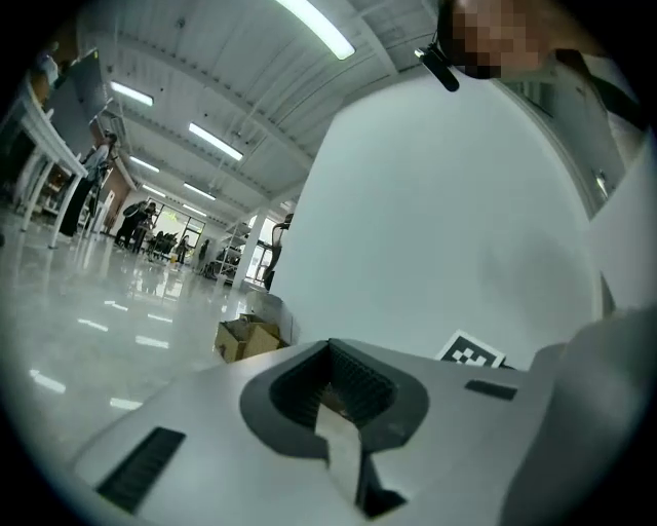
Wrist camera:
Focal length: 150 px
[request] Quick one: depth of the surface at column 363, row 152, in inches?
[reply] ~32.5 inches
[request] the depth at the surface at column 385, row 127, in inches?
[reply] ~31.2 inches
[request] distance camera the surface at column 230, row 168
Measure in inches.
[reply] ~132.0 inches
